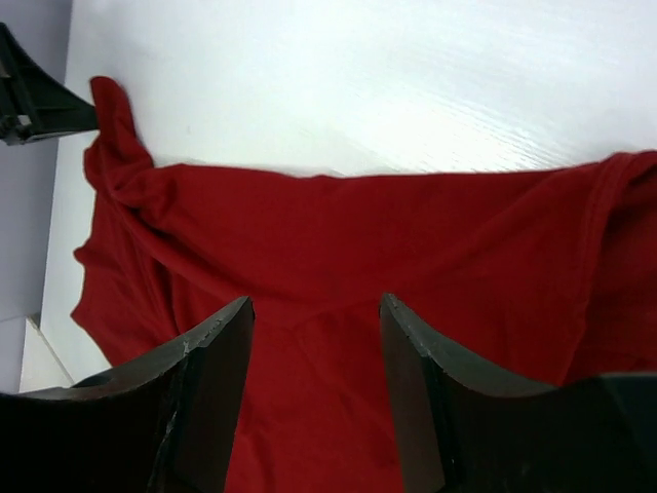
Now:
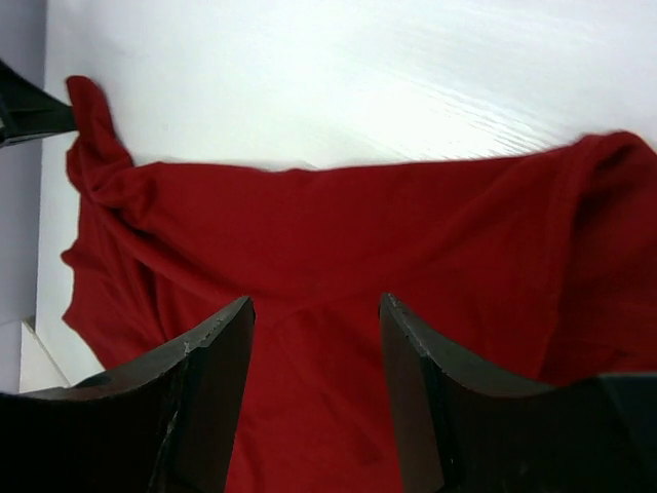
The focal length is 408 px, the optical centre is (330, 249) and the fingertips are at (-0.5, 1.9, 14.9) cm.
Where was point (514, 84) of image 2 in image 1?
[544, 103]
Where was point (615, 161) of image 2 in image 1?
[644, 179]
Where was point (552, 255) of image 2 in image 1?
[582, 266]
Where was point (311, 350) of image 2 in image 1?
[331, 353]
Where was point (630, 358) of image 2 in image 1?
[649, 366]
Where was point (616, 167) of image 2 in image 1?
[644, 185]
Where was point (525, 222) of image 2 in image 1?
[553, 233]
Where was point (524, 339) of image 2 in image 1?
[549, 346]
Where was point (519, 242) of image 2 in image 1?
[548, 253]
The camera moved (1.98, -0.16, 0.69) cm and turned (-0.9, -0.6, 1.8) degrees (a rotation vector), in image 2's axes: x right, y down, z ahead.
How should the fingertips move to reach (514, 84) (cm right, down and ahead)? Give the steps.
Match in image 1: (544, 103)
Lens distortion: small
With the camera's turn undone = (544, 103) rotated by (0.9, 0.6, -1.8) degrees = (546, 88)
Parallax in x = 546 - 514 = 32 px
Pixels from centre = 546 - 330 = 216 px
Depth = (focal length * move right - pixels from centre * move ahead) / parallax = (408 * 1.98 - 216 * 0.69) / 32 = (807.84 - 149.04) / 32 = 658.8 / 32 = 20.6 cm
Right of the camera = (x - centre x) * depth / focal length = (514 - 330) * 20.6 / 408 = 9.3 cm
Down from the camera = (y - centre y) * depth / focal length = (84 - 249) * 20.6 / 408 = -8.3 cm
From the fingertips = (right, down, depth) - fingertips = (9.3, -8.3, 20.6) - (-0.5, 1.9, 14.9) = (9.8, -10.2, 5.7) cm
If I closed now, would that point be between the fingertips? no
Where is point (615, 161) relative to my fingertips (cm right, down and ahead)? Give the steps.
Match in image 1: (644, 179)
Lens distortion: small
With the camera's turn undone = (644, 179) rotated by (0.9, 0.6, -1.8) degrees = (649, 162)
Parallax in x = 649 - 615 = 34 px
Pixels from centre = 649 - 330 = 319 px
Depth = (focal length * move right - pixels from centre * move ahead) / parallax = (408 * 1.98 - 319 * 0.69) / 34 = (807.84 - 220.11) / 34 = 587.73 / 34 = 17.3 cm
Right of the camera ~ 12.3 cm
Down from the camera ~ -3.8 cm
From the fingertips = (right, down, depth) - fingertips = (12.3, -3.8, 17.3) - (-0.5, 1.9, 14.9) = (12.8, -5.7, 2.4) cm
If I closed now, would that point be between the fingertips? no
